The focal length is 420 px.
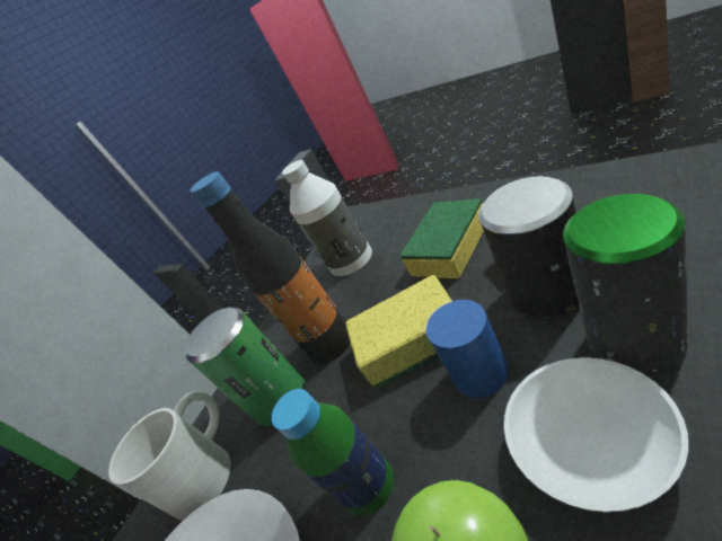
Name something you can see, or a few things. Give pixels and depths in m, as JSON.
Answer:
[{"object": "cylinder", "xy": [468, 347], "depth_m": 0.319}, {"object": "sponge", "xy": [443, 239], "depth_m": 0.483}, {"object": "can", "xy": [631, 280], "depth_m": 0.254}]

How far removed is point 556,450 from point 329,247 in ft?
1.162

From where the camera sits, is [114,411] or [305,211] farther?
[114,411]

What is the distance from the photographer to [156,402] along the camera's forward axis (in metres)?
1.673

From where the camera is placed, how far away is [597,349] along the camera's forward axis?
32.2 centimetres

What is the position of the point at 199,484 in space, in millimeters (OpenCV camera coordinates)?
(-150, 199, 390)

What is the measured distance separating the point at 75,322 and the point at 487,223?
5.174 feet

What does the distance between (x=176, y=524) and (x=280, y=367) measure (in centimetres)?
17.7

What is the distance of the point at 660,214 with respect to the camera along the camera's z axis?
10.03 inches

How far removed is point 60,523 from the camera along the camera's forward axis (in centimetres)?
190.9

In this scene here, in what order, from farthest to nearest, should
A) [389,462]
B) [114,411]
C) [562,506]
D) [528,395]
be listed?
[114,411]
[389,462]
[528,395]
[562,506]

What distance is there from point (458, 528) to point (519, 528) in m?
0.040

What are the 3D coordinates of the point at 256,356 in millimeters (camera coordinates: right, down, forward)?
(-99, 81, 396)

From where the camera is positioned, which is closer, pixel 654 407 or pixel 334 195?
pixel 654 407

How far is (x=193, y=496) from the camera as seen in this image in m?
0.388

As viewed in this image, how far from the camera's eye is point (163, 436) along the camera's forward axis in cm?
42.9

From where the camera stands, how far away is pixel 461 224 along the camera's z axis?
0.488 meters

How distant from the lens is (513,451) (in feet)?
0.937
